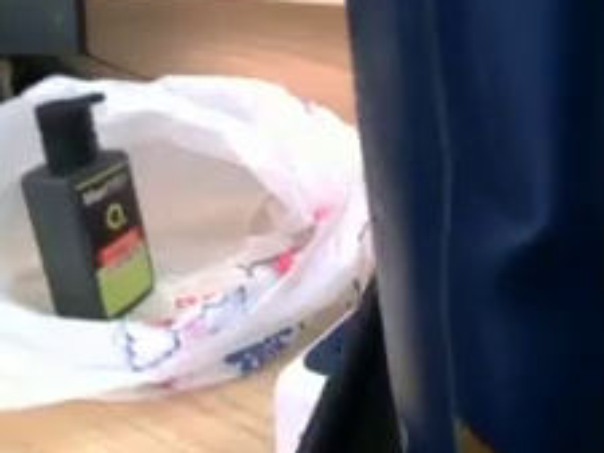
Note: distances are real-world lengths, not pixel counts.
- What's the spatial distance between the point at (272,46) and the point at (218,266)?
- 12.8 inches
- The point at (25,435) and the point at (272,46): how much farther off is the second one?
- 16.1 inches
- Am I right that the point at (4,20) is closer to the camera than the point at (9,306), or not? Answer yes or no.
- no
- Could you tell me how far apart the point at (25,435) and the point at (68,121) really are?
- 7.2 inches
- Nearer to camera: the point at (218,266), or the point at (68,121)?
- the point at (68,121)
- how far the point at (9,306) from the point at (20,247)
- 4.1 inches
